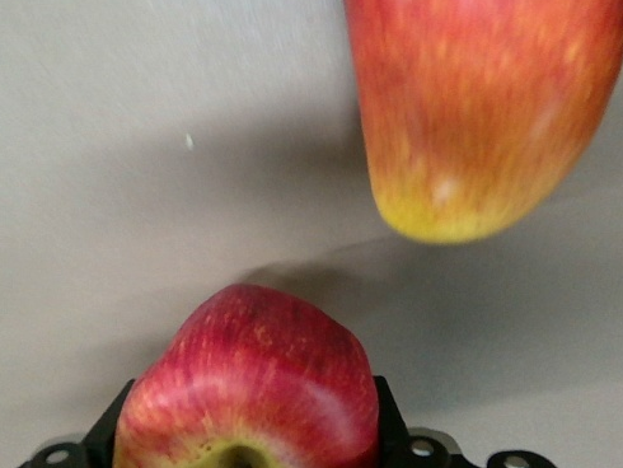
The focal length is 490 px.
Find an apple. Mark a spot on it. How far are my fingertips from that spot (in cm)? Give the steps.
Where the fingertips would meet: pixel (257, 399), depth ≈ 16.4 cm
Apple: pixel (490, 9), depth ≈ 9.4 cm
Forward = object depth - fingertip depth = 9.4 - 16.4 = -7.0 cm
Right of the fingertips ≈ 4.9 cm
Down from the fingertips ≈ -10.1 cm
Straight-line distance = √(forward² + right² + down²) = √((-7.0)² + 4.9² + (-10.1)²) = 13.2 cm
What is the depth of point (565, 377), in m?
0.18
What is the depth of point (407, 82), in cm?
10.7
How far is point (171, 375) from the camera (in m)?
0.11
